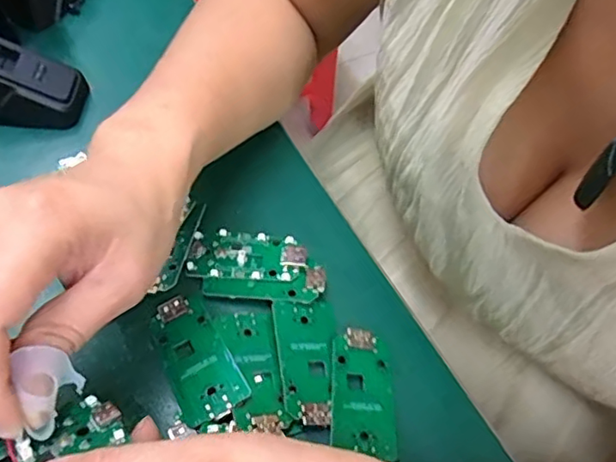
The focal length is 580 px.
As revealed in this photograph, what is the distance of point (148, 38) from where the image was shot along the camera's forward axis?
397 mm

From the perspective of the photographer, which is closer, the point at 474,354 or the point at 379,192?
the point at 474,354

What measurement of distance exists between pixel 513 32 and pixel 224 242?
0.18 metres

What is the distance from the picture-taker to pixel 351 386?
28.5 centimetres

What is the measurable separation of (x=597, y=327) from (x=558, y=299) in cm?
1.6

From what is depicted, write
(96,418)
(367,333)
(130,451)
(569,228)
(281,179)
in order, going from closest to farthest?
(130,451)
(96,418)
(569,228)
(367,333)
(281,179)

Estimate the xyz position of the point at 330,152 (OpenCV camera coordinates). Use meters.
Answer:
(0.015, -0.054, 0.403)

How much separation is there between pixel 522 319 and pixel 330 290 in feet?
0.32

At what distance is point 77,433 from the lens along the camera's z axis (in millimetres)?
192

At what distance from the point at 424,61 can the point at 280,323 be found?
5.58 inches

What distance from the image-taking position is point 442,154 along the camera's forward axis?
0.790ft

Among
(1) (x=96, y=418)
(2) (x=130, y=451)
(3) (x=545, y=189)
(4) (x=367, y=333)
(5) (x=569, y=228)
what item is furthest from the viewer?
(4) (x=367, y=333)

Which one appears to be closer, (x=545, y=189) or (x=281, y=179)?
(x=545, y=189)

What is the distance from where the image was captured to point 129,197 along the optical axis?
0.20m

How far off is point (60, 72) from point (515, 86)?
262 millimetres

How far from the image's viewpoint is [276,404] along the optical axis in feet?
0.89

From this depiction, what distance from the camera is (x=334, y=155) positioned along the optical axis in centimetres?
39.4

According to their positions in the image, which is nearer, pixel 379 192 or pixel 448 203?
pixel 448 203

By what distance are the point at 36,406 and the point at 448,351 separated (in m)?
0.22

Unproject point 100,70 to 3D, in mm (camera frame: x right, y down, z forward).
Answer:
(-136, -106, 374)

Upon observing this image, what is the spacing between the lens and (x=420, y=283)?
12.97 inches

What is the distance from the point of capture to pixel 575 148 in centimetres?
22.9

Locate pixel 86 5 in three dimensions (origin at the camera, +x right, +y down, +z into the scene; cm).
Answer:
(-15.7, -15.9, 40.0)
